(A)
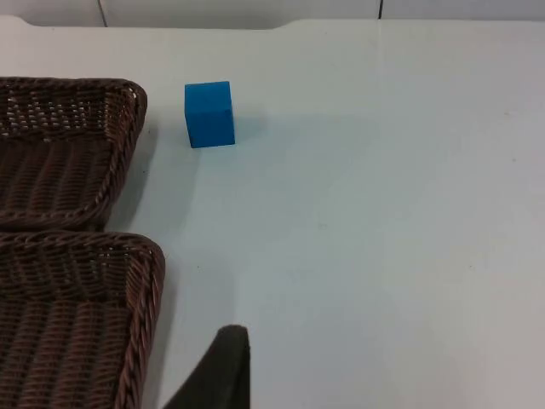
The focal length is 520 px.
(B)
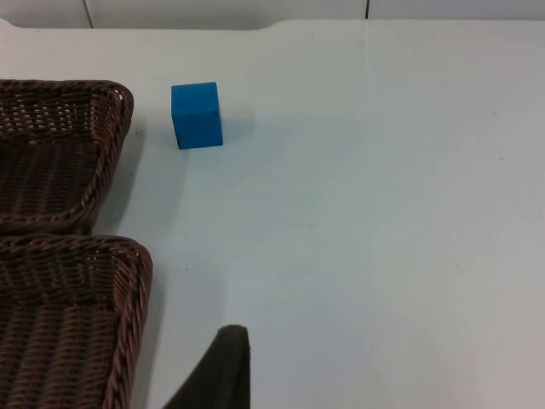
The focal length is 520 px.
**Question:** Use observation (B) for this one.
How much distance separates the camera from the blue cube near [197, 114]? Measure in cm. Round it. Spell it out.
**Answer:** Fifty-four centimetres.

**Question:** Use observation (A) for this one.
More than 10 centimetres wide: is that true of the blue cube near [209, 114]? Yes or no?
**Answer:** No.

